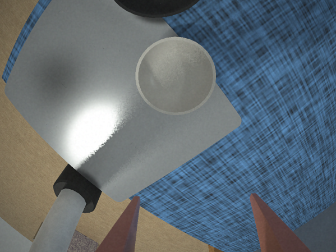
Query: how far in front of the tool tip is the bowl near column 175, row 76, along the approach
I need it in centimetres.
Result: 13.5 cm
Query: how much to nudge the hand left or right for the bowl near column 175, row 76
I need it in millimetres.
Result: left 13 mm
